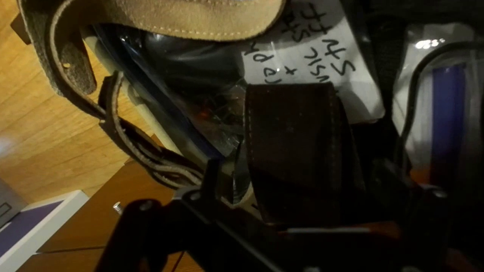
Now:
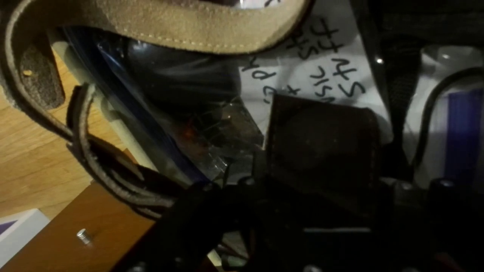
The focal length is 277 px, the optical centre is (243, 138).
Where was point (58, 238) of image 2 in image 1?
[99, 210]
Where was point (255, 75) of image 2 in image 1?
[255, 58]
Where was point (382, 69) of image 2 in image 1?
[369, 48]
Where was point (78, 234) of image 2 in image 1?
[114, 206]
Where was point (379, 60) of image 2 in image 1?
[366, 39]
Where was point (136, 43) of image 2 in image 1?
[151, 35]
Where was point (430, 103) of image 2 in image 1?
[415, 78]
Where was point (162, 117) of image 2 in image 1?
[178, 99]
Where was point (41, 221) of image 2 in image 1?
[83, 199]
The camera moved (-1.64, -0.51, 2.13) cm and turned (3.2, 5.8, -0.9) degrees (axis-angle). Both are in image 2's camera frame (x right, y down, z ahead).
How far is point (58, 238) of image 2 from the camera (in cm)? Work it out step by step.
In image 1: (99, 210)
Lens distortion: small
Without the rotation = (99, 210) rotated by (-3.2, -5.8, 0.9) degrees = (57, 229)
Parallax in y = 229 - 238 = -9 px, too small to triangulate
Estimated depth: about 41.1 cm
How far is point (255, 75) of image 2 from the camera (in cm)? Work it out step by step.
In image 1: (255, 58)
Lens distortion: small
Without the rotation = (255, 58) rotated by (-3.2, -5.8, 0.9) degrees = (228, 74)
Parallax in x = 228 - 255 = -27 px
Pixels from centre = 228 - 243 = -15 px
Depth = (focal length * move right - pixels from centre * move ahead) / parallax = (277 * (-1.64) - (-15) * 2.13) / (-27) = (-454.28 - (-31.95)) / (-27) = -422.33 / (-27) = 15.6 cm
